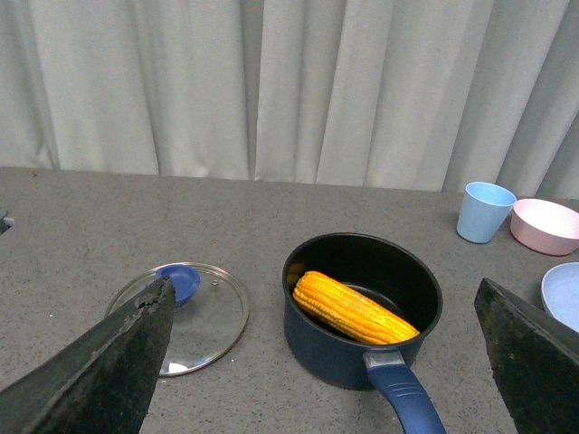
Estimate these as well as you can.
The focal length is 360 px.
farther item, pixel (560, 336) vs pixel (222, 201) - pixel (222, 201)
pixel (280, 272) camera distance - 20 in
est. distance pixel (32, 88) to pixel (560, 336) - 33 in
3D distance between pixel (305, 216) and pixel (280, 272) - 6 in
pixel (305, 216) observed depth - 25 in
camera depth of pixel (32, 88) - 26 in
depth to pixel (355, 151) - 27 in
